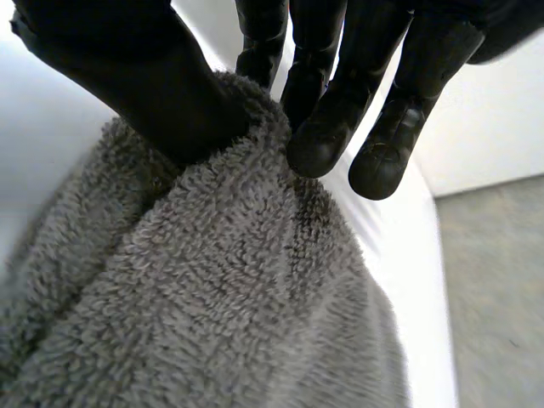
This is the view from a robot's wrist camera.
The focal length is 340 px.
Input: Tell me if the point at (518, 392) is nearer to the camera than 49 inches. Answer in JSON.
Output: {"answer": true}
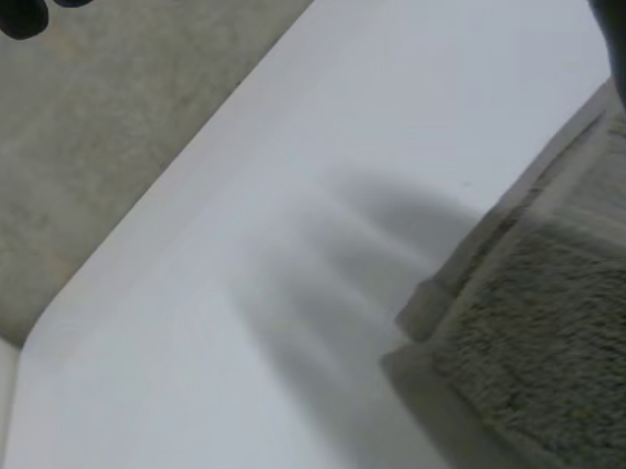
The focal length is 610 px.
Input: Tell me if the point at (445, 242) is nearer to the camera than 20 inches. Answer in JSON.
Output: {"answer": true}
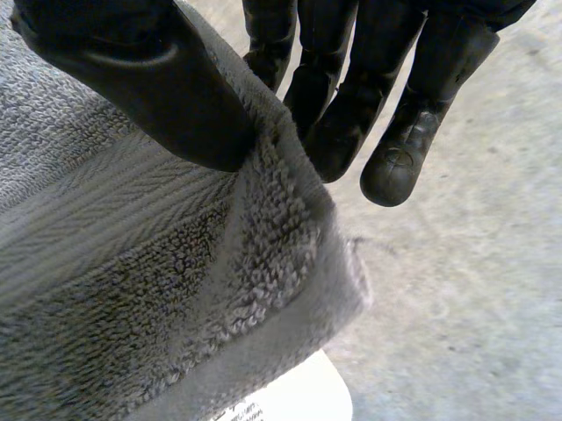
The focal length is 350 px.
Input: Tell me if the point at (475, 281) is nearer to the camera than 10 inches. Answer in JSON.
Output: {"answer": false}
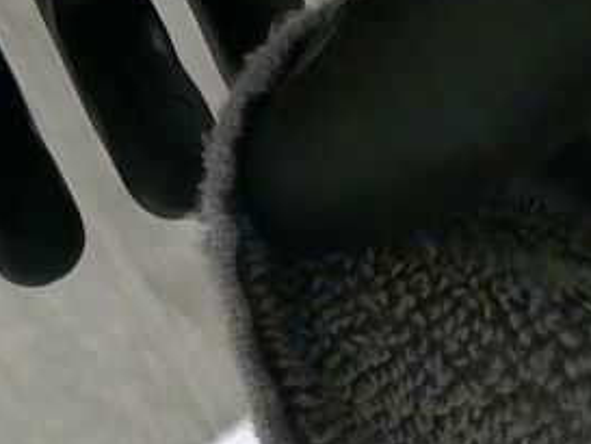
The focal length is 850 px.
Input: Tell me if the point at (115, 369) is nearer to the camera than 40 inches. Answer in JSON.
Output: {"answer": true}
